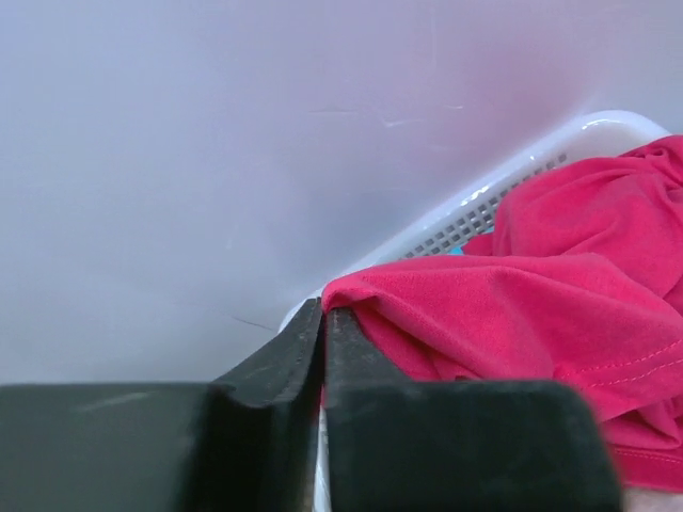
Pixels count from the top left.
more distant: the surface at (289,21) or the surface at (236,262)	The surface at (236,262)
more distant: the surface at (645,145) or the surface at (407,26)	The surface at (645,145)
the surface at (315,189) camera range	29.5 centimetres
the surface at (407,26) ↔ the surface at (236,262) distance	20.3 centimetres
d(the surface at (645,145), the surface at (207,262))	32.3 centimetres
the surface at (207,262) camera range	31.7 centimetres
